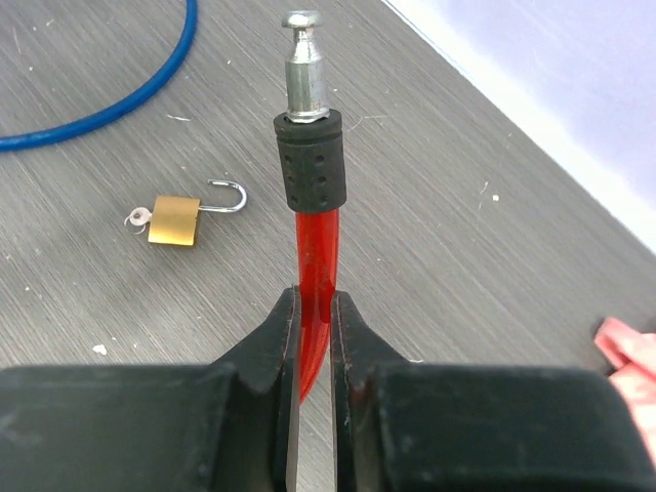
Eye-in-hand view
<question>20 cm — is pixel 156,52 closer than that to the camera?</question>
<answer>no</answer>
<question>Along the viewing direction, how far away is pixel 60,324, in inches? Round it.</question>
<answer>13 in</answer>
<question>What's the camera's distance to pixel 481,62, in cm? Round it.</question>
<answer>51 cm</answer>
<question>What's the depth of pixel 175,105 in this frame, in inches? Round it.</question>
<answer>17 in</answer>
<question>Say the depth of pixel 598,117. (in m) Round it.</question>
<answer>0.45 m</answer>
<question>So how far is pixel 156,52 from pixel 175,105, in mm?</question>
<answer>76 mm</answer>
